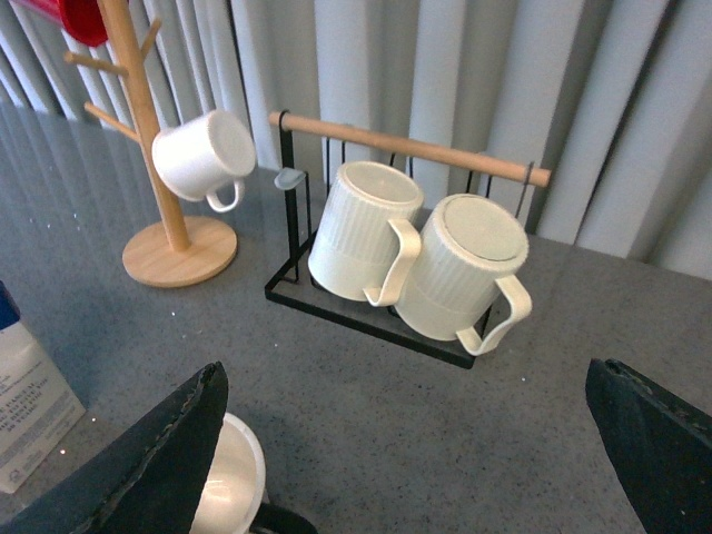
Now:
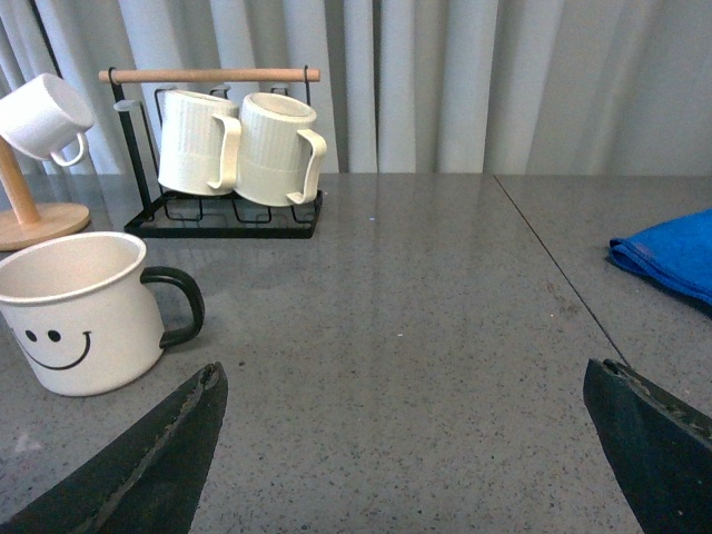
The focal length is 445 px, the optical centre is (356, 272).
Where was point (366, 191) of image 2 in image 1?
[554, 285]
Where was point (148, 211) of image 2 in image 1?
[294, 261]
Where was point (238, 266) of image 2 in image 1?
[375, 402]
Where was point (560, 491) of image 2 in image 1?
out of view
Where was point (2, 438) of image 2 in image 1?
out of view
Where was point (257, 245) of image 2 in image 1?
[403, 363]
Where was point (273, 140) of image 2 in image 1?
[459, 282]
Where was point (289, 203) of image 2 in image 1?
[456, 341]
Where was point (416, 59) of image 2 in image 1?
[690, 122]
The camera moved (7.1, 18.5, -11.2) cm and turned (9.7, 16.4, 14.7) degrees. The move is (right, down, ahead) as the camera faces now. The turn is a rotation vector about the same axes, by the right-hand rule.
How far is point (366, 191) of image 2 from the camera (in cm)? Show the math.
Same point in image 1: (554, 285)
Lens distortion: small
Corrected for the turn = (554, 285) rotated by (-9.7, -16.4, -14.7) degrees = (424, 325)
Parallax in y = 325 - 191 = 134 px
Pixels from centre = 325 - 272 = 53 px
Depth = (focal length * move down - pixels from centre * move ahead) / parallax = (445 * 18.5 - 53 * (-11.2)) / 134 = (8232.5 - (-593.6)) / 134 = 8826.1 / 134 = 65.9 cm
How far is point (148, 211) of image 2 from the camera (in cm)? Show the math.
Same point in image 1: (294, 261)
Lens distortion: small
Corrected for the turn = (294, 261) rotated by (-9.7, -16.4, -14.7) degrees = (163, 374)
Parallax in y = 374 - 211 = 163 px
Pixels from centre = 374 - 272 = 102 px
Depth = (focal length * move down - pixels from centre * move ahead) / parallax = (445 * 18.5 - 102 * (-11.2)) / 163 = (8232.5 - (-1142.4)) / 163 = 9374.9 / 163 = 57.5 cm
